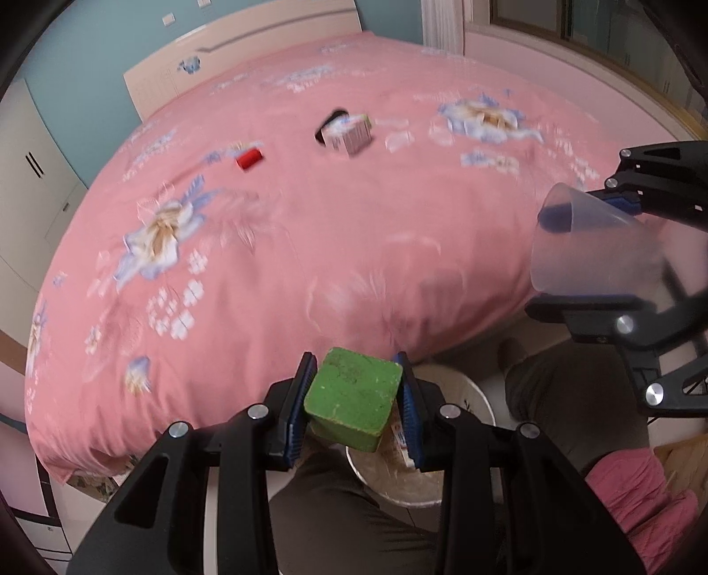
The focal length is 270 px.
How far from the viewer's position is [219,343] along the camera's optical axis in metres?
0.214

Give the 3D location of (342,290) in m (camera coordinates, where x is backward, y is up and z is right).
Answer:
(-0.213, 0.003, -0.011)

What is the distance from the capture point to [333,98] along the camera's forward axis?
50.1 cm

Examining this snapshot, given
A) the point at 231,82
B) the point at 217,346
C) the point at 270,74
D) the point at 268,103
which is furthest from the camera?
the point at 231,82

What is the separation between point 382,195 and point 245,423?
261 millimetres

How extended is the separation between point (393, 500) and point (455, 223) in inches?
15.71

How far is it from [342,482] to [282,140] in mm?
590

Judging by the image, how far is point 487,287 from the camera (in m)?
0.227

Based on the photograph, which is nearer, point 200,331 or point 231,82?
point 200,331

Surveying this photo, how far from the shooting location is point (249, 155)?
1.240 feet

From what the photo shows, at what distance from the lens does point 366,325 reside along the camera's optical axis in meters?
0.212

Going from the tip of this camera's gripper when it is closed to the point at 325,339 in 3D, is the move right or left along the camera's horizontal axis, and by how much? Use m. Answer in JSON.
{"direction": "left", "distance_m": 0.025}

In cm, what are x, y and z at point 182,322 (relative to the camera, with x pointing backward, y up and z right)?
(-23.1, -2.8, -17.6)

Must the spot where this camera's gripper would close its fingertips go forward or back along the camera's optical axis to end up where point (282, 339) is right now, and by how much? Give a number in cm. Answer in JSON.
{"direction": "forward", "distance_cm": 8.0}

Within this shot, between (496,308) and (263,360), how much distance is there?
0.223 meters

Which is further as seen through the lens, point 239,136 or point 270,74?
point 270,74

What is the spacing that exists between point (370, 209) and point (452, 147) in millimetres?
179

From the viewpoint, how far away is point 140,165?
0.589m

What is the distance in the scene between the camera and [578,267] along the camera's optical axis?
0.244 feet

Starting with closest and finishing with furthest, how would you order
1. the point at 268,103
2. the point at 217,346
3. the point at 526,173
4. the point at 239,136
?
the point at 217,346 → the point at 526,173 → the point at 239,136 → the point at 268,103

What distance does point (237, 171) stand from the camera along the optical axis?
0.384m

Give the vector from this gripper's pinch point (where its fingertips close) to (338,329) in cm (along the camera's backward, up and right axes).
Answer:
(-7.9, 0.7, -1.4)

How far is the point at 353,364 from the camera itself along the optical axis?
0.096 meters

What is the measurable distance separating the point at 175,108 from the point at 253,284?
1.610 metres

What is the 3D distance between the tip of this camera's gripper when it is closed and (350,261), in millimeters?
110

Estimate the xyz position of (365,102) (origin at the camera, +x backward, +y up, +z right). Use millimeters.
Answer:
(-460, 395, 17)

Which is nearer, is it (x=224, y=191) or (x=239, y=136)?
(x=224, y=191)
